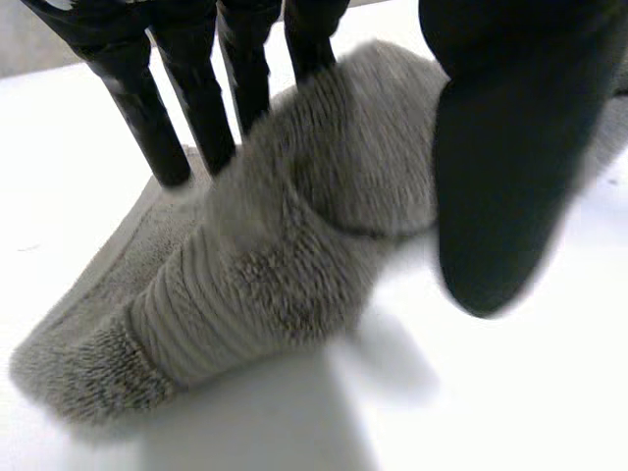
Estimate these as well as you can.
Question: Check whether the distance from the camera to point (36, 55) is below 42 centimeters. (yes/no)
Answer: no

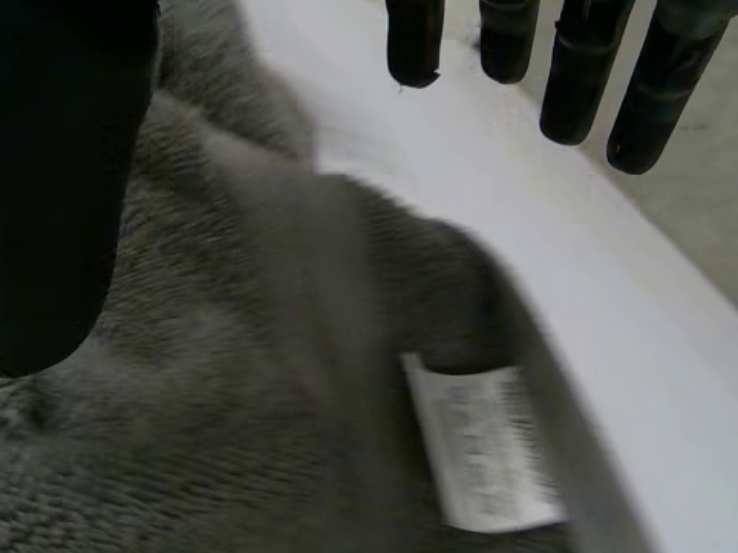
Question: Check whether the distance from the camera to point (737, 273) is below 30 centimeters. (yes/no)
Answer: no

